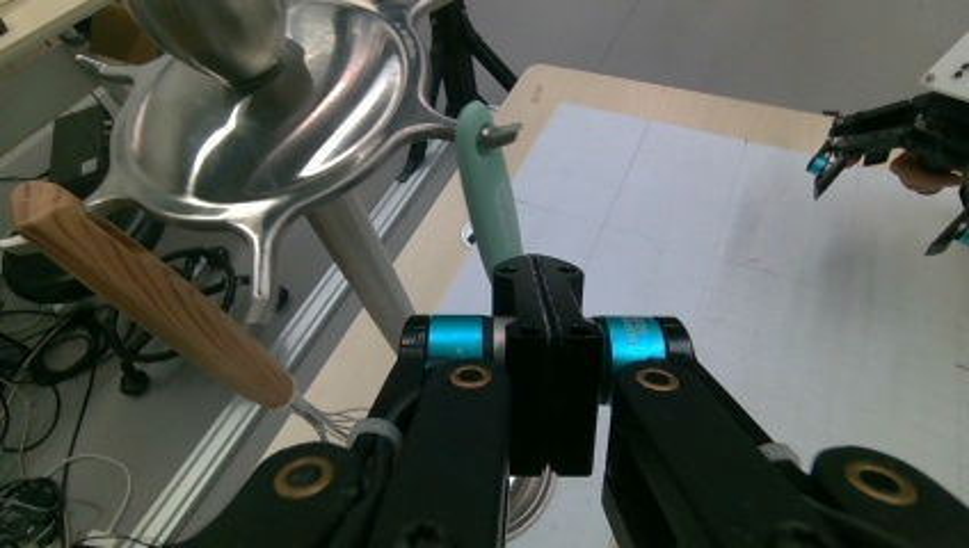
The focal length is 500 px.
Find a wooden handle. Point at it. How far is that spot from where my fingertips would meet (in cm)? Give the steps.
Where the fingertips would meet: pixel (527, 306), depth ≈ 11.4 cm
Wooden handle: pixel (115, 268), depth ≈ 12.4 cm
Forward = object depth − fingertip depth = 12.4 − 11.4 = 1.0 cm
Right of the fingertips ≈ -10.2 cm
Down from the fingertips ≈ -0.9 cm
Distance = √(forward² + right² + down²) = √(1.0² + (-10.2)² + (-0.9)²) = 10.3 cm
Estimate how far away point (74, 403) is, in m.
1.238
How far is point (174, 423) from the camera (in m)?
1.178
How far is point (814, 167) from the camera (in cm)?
45.9
